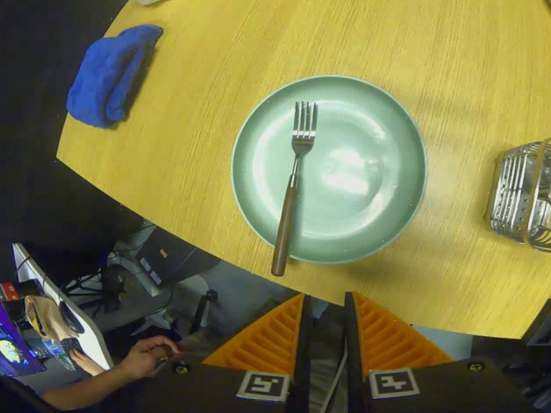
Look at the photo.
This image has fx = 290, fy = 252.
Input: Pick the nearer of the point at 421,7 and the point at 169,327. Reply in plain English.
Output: I'd say the point at 421,7.
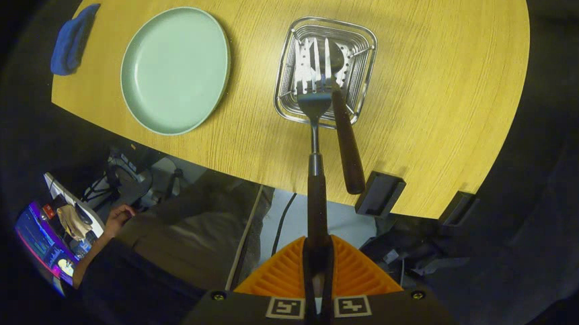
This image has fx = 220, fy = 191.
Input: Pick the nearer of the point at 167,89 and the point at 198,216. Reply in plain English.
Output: I'd say the point at 167,89.
